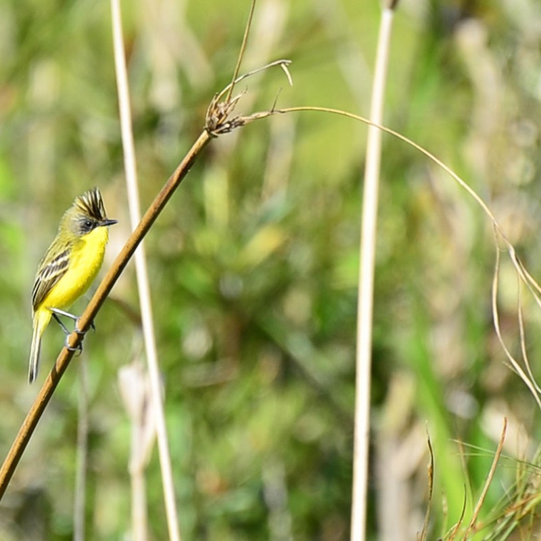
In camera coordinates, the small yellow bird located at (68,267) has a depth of 915 mm.
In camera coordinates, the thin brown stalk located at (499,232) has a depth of 705 mm.
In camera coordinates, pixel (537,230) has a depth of 1186 mm.
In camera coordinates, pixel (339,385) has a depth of 1217 mm.
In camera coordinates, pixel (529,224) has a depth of 1188 mm.
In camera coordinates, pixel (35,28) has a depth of 1226 mm.
